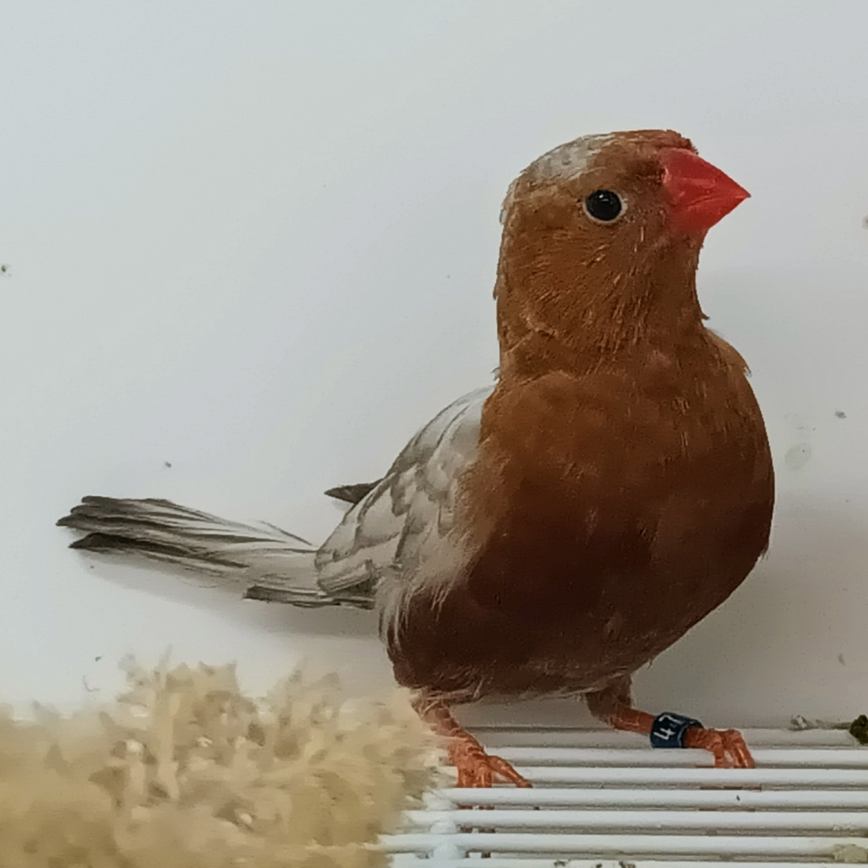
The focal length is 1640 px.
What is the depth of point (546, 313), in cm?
17.8
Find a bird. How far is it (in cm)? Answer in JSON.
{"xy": [545, 470], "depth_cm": 17.5}
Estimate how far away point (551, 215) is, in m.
0.176
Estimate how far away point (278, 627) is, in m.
0.224
